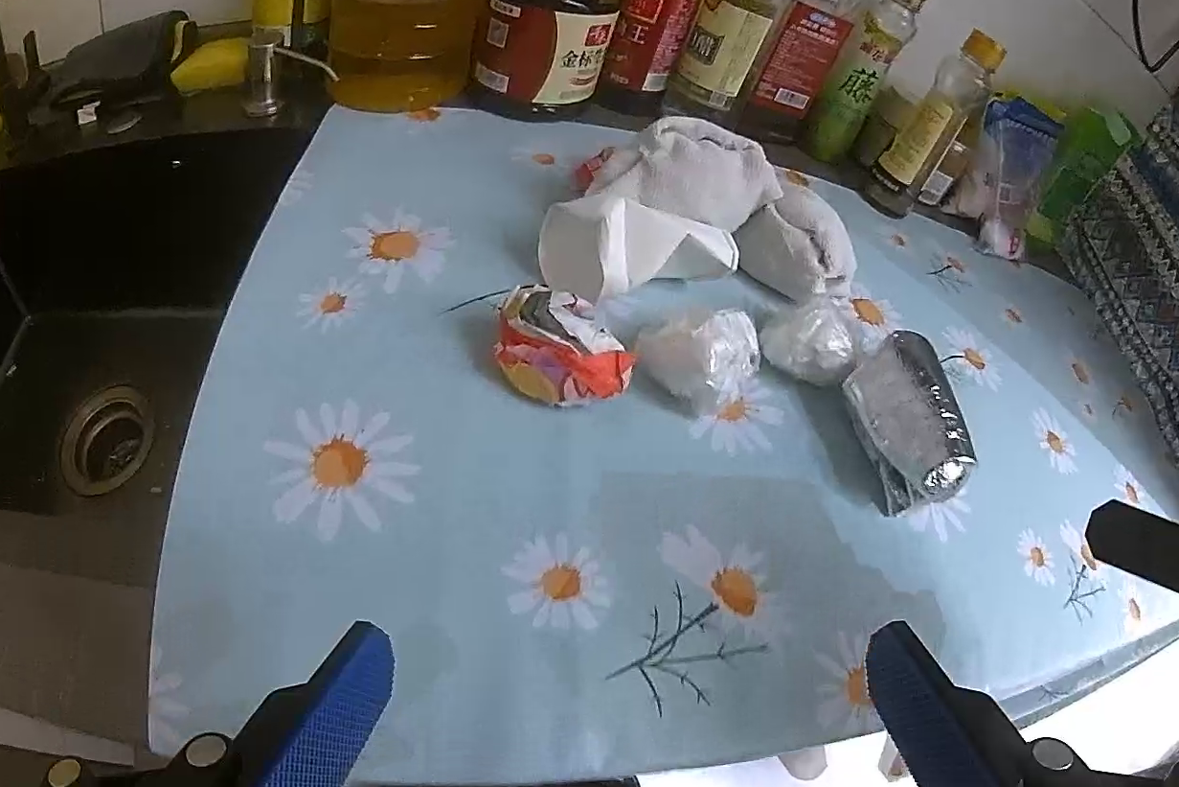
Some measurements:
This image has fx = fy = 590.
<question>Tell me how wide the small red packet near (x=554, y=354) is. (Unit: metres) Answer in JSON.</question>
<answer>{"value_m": 0.060}</answer>
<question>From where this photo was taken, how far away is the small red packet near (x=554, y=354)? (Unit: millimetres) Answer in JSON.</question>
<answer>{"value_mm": 243}</answer>
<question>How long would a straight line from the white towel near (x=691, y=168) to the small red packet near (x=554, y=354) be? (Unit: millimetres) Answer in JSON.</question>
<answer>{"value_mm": 131}</answer>
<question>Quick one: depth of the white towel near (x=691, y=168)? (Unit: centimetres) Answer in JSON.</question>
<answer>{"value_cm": 28.0}</answer>
